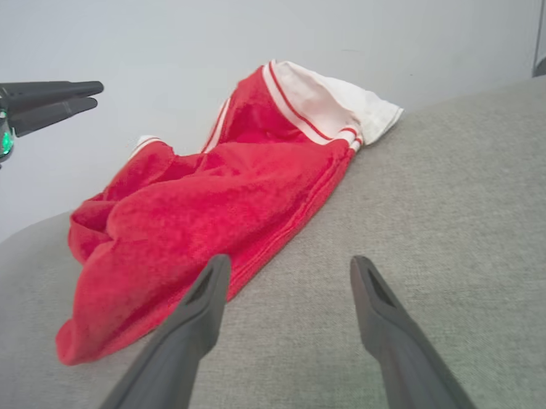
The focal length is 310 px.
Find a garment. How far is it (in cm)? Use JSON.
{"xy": [211, 199], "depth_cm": 21.2}
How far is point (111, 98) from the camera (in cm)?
53.1
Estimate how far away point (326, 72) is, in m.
0.463
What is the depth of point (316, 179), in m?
0.236
